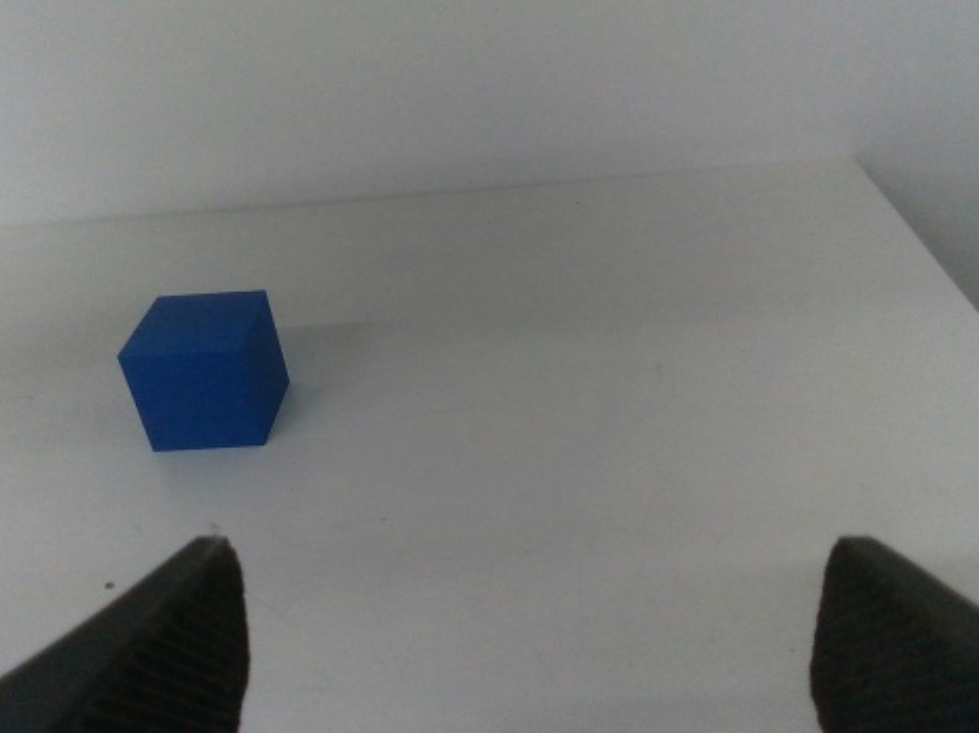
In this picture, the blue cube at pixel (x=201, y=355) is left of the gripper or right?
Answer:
For the blue cube at pixel (x=201, y=355), it's left.
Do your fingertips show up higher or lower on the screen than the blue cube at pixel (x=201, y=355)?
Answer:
The fingertips are lower in the picture.
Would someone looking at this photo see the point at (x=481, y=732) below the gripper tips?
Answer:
Yes.
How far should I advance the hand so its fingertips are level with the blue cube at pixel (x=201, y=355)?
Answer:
Still 26.4 centimeters.
